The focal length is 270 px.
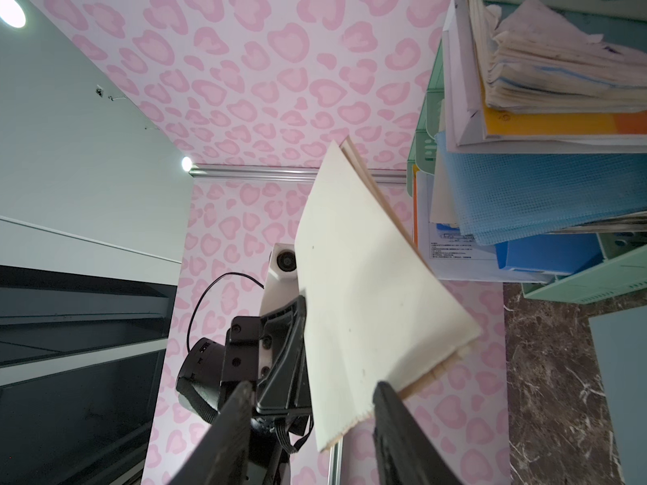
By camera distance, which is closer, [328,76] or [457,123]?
[457,123]

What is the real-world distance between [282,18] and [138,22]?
0.258 metres

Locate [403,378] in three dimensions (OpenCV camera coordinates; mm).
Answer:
(26, 42, 91)

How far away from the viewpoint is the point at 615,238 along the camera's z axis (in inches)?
12.92

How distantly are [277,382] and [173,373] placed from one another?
2.640 ft

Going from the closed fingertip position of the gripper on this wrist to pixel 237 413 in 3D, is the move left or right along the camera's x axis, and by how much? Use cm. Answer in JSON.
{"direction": "left", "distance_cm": 2.1}

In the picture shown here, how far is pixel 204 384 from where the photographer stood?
0.821ft

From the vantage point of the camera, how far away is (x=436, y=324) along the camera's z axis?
0.086 m

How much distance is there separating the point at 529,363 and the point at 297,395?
0.611 m

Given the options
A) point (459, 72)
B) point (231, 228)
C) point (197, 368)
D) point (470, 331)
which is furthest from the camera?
point (231, 228)

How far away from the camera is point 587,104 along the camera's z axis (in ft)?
0.741

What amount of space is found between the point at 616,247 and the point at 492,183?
15.6cm

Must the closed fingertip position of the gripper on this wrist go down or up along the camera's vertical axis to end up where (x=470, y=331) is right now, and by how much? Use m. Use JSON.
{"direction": "up", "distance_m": 0.027}

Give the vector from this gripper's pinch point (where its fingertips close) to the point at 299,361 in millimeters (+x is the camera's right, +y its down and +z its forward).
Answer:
(-12, 22, 83)

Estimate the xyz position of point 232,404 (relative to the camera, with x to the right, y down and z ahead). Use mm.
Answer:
(-27, 45, 80)

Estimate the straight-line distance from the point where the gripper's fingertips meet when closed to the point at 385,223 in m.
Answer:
0.068

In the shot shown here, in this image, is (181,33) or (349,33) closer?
(349,33)

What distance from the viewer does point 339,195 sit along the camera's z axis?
0.496ft

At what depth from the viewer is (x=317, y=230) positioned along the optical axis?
16.9 cm

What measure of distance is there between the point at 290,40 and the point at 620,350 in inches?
25.81

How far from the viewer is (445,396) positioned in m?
0.716

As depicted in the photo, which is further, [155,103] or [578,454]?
[155,103]

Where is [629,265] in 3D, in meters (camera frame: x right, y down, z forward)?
(0.333, 0.024, 0.313)

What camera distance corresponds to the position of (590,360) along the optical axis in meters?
0.441

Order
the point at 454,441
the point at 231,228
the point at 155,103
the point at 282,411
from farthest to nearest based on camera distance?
the point at 231,228
the point at 454,441
the point at 155,103
the point at 282,411

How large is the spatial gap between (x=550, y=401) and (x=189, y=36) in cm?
89.9

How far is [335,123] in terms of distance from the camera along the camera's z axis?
64.5 cm
